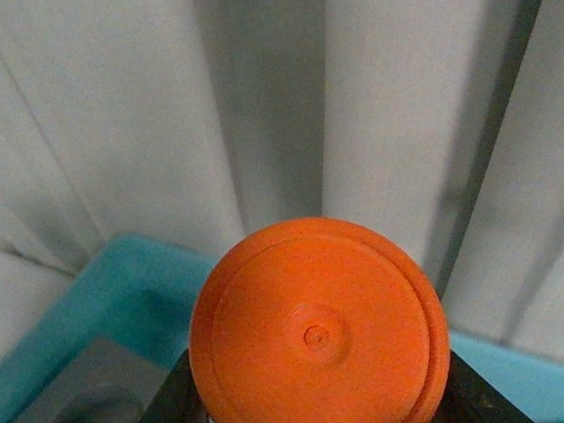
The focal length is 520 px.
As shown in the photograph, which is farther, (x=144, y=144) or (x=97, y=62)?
(x=144, y=144)

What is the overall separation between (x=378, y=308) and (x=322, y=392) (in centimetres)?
1.6

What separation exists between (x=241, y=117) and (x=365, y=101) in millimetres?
90

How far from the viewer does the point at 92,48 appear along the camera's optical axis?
233 millimetres

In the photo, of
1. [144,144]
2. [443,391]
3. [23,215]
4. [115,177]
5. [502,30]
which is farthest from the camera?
[23,215]

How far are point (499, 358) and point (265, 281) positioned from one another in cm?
20.7

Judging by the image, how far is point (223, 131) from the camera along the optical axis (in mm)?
263

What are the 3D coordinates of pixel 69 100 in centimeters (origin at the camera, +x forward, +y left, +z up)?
(26.1, 10.9, 5.7)

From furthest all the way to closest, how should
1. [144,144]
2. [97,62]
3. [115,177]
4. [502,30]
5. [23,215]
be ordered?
[23,215] > [115,177] > [144,144] > [97,62] > [502,30]

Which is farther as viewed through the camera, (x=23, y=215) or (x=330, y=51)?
(x=23, y=215)

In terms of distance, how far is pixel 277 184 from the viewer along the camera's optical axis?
27.8 centimetres

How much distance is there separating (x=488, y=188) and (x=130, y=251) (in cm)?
23.1

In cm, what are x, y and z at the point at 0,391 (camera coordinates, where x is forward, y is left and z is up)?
(27.2, 15.7, -10.0)

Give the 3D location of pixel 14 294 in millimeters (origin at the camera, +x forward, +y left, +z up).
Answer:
(424, 229, -71)

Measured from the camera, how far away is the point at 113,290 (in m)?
0.340

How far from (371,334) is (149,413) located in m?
0.037

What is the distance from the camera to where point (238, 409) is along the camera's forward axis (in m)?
0.079

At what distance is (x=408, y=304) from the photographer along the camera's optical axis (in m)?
0.085

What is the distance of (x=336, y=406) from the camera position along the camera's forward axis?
8.0 centimetres

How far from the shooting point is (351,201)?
22.2cm

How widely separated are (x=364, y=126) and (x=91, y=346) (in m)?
0.216

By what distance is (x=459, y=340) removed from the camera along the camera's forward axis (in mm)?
260

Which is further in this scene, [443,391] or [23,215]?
[23,215]
